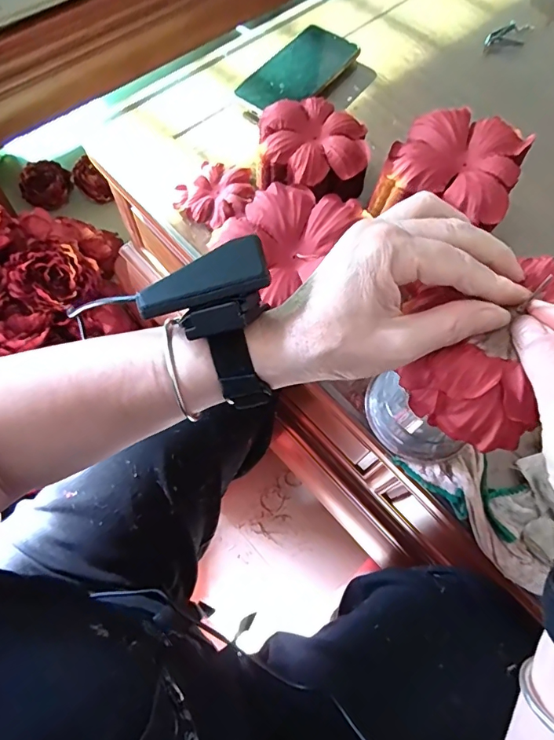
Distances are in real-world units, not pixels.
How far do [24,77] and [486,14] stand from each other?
0.724 meters

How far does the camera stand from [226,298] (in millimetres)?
236

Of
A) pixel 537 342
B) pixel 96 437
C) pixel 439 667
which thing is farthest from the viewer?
pixel 439 667

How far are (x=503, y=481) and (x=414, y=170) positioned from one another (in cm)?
26.1

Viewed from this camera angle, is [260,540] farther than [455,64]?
Yes

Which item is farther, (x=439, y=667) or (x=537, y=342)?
(x=439, y=667)

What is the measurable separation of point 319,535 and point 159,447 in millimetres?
514

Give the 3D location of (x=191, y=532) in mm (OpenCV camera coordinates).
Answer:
(-85, 159, 456)

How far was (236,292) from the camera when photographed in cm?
23.5

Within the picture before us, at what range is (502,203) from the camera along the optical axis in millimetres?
374

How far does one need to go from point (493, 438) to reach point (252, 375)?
0.442 feet

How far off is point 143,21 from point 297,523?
95.6 cm

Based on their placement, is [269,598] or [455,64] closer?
[455,64]

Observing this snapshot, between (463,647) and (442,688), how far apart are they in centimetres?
3.3

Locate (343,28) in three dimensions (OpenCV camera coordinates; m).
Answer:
(0.081, -0.416, 0.565)

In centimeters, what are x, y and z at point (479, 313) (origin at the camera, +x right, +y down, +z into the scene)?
(10.3, -2.9, 23.7)

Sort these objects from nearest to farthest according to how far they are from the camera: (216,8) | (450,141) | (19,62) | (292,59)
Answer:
(450,141)
(292,59)
(19,62)
(216,8)

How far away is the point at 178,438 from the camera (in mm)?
419

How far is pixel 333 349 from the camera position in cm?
23.2

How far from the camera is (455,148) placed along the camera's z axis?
1.286 ft

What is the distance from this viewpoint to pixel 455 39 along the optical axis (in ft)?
1.905

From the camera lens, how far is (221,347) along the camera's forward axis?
253mm

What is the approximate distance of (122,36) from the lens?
0.836 meters
